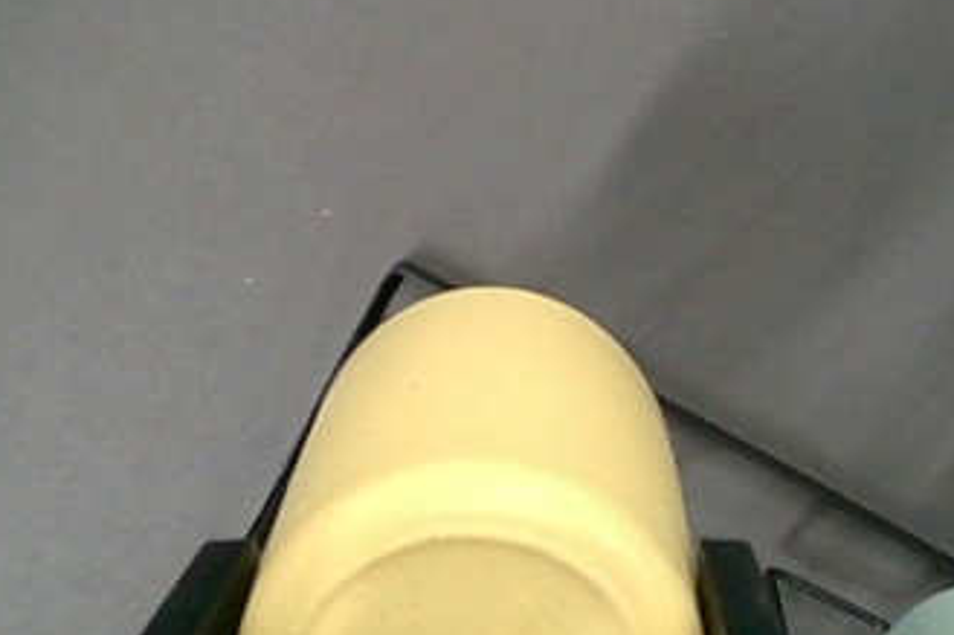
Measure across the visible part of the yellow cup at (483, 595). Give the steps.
Actual size ≈ 5.4 cm
Endpoints: (250, 595), (694, 595)
Size in pixels = 694 - 250 = 444 px
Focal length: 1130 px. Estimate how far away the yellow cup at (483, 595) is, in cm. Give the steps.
Distance from the camera = focal length · actual size / size in pixels = 1130 · 5.4 / 444 = 13.7 cm
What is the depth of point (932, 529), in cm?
34.4
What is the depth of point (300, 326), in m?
0.336
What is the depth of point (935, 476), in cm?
34.2
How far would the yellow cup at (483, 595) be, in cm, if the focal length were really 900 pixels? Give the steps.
Distance from the camera = focal length · actual size / size in pixels = 900 · 5.4 / 444 = 10.9 cm
